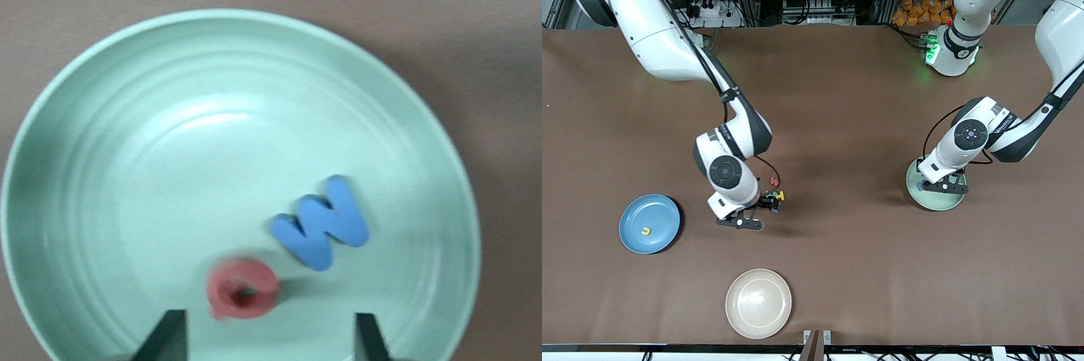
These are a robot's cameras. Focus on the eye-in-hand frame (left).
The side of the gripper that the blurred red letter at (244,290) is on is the left.
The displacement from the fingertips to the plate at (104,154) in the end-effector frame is 77 mm to the left, 71 mm up and 38 mm forward.
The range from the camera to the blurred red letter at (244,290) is 202 mm.
